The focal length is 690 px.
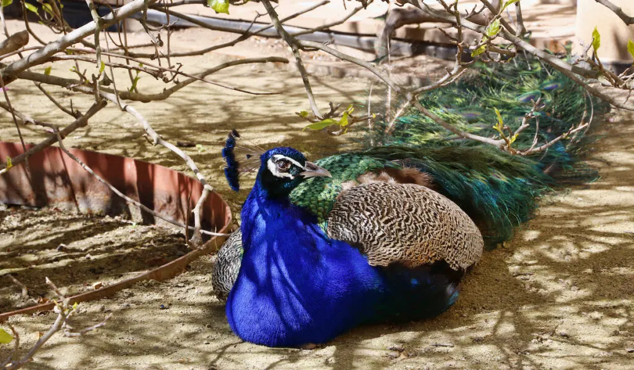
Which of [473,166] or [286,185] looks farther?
[473,166]

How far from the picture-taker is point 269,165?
8.23 feet

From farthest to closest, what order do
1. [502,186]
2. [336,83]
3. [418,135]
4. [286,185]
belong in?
[336,83], [418,135], [502,186], [286,185]

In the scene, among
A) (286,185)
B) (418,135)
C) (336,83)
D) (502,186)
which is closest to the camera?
(286,185)

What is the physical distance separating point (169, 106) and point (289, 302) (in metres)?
4.03

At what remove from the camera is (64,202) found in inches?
174

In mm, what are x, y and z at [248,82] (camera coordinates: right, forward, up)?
(-690, 6938, 1030)

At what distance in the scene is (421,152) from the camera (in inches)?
143

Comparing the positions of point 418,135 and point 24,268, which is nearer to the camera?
point 24,268

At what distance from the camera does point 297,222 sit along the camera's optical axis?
2566mm

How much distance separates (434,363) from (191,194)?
1.97 meters

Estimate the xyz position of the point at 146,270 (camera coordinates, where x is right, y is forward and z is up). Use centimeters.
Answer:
(-89, 359, -45)

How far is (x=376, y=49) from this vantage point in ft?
23.7

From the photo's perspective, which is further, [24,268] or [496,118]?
[496,118]

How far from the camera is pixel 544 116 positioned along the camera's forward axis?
447 centimetres

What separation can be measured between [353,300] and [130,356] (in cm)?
87

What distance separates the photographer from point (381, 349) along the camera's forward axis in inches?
102

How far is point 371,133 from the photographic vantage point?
4.51 meters

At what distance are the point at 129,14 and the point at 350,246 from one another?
45.4 inches

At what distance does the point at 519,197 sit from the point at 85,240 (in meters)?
2.44

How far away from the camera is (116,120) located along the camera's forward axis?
5.69m

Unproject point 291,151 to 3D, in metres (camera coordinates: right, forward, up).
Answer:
(-0.09, 2.50, 0.12)

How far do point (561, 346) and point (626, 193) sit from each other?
72.1 inches
